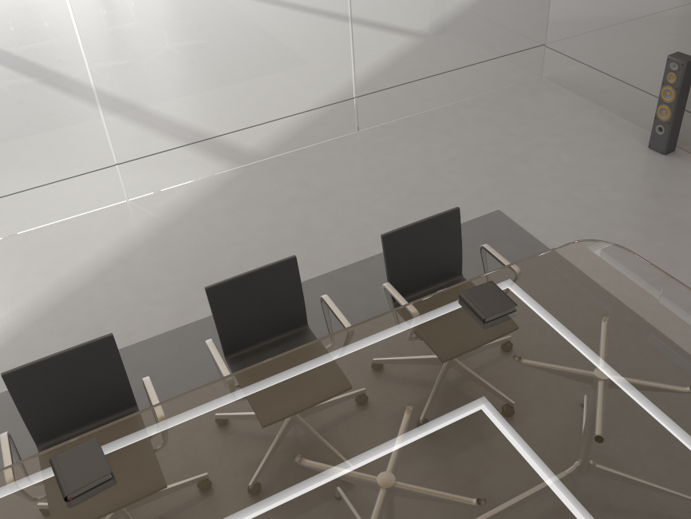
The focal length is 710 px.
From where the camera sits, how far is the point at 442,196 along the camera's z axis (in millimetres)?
4876

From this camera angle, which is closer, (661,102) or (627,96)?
(661,102)

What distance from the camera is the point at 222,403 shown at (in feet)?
8.43

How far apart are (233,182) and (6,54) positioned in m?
1.68

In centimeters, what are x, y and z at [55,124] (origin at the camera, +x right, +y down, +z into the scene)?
(-188, -88, 458)

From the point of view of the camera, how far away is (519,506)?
7.10 feet

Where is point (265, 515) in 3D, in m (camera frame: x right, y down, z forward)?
(-0.25, 0.79, 2.20)

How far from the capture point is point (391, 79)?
5.58 m

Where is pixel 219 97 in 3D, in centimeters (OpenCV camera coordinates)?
(-90, -115, 499)

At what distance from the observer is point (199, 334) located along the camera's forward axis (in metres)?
3.92

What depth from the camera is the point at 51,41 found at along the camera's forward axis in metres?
4.31

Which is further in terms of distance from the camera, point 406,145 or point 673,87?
point 406,145

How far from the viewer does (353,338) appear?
279 cm

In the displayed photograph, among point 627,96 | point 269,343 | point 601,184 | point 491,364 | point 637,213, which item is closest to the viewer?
point 491,364

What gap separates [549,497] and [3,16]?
3902mm

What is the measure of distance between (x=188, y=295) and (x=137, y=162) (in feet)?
4.26

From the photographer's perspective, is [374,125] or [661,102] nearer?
[661,102]

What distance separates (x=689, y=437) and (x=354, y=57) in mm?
3823

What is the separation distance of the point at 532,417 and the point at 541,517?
0.38m

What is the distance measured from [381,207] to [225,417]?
8.39ft

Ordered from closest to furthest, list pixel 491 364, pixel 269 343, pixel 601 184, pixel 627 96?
pixel 491 364 < pixel 269 343 < pixel 601 184 < pixel 627 96

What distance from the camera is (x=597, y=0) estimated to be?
5.41 m

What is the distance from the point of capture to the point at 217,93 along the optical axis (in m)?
4.98
